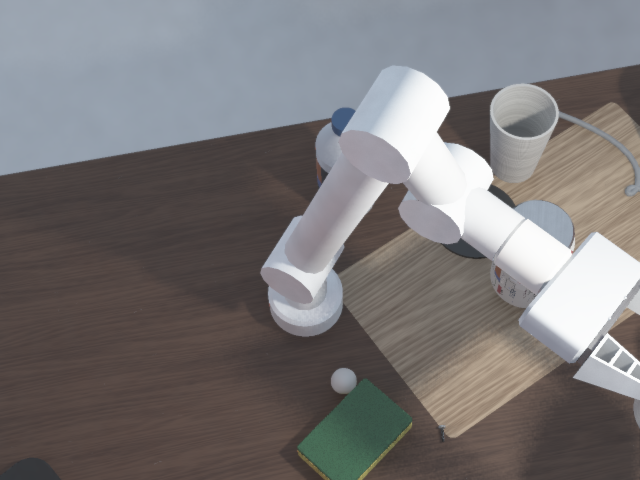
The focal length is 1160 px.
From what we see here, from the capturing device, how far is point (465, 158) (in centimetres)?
102.7

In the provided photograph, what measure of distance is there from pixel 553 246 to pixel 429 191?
0.124 meters

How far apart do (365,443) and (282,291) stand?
179mm

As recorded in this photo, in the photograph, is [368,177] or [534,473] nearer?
[368,177]

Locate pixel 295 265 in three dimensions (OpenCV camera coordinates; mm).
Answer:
(-25, 26, 1159)

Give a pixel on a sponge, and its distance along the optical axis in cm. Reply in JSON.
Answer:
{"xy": [355, 434], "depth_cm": 119.6}

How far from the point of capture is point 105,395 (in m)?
1.250

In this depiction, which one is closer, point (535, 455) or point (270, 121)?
point (535, 455)

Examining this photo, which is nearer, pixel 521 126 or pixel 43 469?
pixel 43 469

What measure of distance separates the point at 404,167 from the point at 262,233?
48.5 centimetres

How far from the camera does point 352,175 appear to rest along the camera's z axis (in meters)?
0.950

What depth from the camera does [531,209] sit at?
3.981ft

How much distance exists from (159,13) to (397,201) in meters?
1.342

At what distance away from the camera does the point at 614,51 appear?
245.7cm

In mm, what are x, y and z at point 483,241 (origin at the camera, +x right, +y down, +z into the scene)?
(144, 1, 1016)

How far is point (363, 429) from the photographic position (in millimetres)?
1199

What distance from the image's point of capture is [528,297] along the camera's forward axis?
4.116ft

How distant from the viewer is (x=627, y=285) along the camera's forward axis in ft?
3.329
